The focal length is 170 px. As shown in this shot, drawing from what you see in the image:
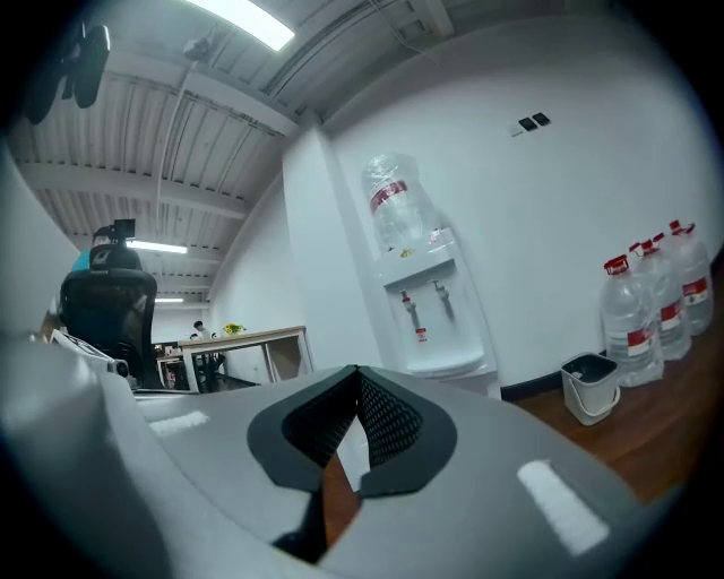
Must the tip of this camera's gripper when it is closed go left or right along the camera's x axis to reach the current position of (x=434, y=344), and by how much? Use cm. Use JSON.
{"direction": "right", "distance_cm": 24.8}

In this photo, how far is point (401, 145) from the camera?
3.259 feet

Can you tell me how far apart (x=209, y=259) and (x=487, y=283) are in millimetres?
4673

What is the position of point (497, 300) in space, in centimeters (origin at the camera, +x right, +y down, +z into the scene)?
(67.4, 8.3, 69.9)

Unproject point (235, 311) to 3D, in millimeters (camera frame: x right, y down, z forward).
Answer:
(-2346, 535, 2784)

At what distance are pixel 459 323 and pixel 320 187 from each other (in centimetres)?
117.9

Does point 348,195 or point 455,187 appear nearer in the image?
point 455,187

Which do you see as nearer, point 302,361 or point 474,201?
point 474,201

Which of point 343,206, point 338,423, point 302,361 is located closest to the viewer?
point 338,423

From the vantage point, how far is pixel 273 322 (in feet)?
6.27

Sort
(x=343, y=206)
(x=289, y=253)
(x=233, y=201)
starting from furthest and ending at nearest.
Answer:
1. (x=233, y=201)
2. (x=289, y=253)
3. (x=343, y=206)

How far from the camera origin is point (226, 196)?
209.9cm

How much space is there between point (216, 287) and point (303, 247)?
440.6 cm

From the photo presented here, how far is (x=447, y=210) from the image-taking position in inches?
33.33

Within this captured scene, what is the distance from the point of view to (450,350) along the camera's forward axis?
18.56 inches

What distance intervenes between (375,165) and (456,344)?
747 millimetres

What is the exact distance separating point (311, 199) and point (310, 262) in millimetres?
479

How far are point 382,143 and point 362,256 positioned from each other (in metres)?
0.93

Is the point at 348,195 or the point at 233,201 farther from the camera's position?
the point at 233,201

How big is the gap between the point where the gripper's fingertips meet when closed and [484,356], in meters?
0.48

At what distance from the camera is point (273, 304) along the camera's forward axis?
1910mm

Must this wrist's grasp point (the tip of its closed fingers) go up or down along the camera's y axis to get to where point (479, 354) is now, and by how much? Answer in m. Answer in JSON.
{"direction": "down", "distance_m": 0.151}

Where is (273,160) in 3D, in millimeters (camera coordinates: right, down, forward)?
(-1202, -1718, 1905)

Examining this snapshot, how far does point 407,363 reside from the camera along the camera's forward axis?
0.53m

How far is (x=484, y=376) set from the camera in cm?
41.7

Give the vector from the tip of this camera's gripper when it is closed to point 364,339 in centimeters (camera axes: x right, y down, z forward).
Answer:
(3.3, 23.7, 73.8)

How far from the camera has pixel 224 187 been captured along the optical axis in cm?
195.8
